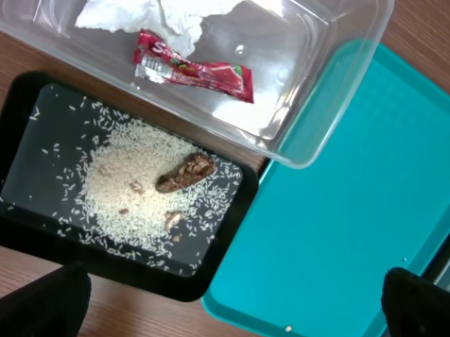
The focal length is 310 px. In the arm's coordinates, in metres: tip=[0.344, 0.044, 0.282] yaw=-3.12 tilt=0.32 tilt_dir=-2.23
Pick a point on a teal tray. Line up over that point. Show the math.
Teal tray: pixel (353, 217)
Spot straight below the gripper: (187, 150)
Error right in the picture ≈ 0.229 m
Error up in the picture ≈ -0.100 m
Picture right, in the arm's axes = (cos(yaw), sin(yaw)) = (cos(-3.12), sin(-3.12)) = (-1.000, -0.022)
Picture up, in the arm's axes = (-sin(yaw), cos(yaw)) = (0.022, -1.000)
Move = error right × picture right + error up × picture up = 0.229 × (-1.000, -0.022) + (-0.100) × (0.022, -1.000) = (-0.231, 0.095) m
Target = tip + move = (0.344, 0.044) + (-0.231, 0.095) = (0.113, 0.139) m
Length of the move = √((-0.231)² + 0.095²) = 0.250 m
Lined up before moving (within 0.02 m)? 0.250 ≥ 0.02, so no
